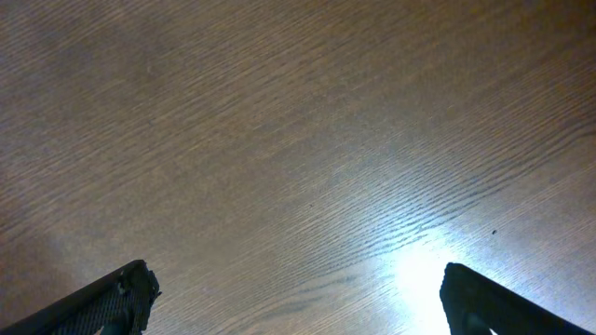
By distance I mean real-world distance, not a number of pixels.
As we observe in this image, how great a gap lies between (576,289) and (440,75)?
0.863 feet

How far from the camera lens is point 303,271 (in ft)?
0.87

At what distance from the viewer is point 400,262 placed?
275 mm

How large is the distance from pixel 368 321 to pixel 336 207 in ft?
0.38

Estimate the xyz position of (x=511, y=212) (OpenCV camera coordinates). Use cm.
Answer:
(20.4, 4.4, 28.2)

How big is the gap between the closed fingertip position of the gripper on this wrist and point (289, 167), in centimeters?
15.9

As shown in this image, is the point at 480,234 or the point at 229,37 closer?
the point at 229,37

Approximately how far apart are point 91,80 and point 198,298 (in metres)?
0.19

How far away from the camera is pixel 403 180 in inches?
10.39

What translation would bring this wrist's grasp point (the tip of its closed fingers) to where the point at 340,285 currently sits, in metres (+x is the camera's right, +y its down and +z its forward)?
(0.041, 0.072, 0.175)

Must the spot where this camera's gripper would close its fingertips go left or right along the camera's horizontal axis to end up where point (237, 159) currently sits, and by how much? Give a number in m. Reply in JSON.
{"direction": "left", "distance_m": 0.047}

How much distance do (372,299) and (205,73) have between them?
0.24 meters

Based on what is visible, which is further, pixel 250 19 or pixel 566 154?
pixel 566 154

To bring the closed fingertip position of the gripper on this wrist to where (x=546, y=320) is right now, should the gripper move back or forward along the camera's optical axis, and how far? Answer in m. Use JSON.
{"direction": "back", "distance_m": 0.035}

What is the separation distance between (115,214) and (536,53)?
1.252ft

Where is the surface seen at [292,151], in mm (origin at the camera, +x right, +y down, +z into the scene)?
(-2, -12, 249)

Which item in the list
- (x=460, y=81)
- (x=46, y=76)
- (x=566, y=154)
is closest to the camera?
(x=46, y=76)

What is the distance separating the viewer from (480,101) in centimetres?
26.3

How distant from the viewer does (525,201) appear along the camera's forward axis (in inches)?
11.11

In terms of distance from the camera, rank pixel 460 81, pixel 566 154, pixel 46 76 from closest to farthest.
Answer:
pixel 46 76
pixel 460 81
pixel 566 154

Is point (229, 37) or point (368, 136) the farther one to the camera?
point (368, 136)

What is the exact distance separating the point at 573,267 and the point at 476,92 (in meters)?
0.21

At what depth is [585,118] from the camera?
0.28m

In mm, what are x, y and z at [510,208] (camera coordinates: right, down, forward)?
(202, 40, 281)

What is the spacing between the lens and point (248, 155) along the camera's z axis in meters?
0.24

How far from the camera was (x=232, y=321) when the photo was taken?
262 mm

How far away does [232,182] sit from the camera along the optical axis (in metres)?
0.25
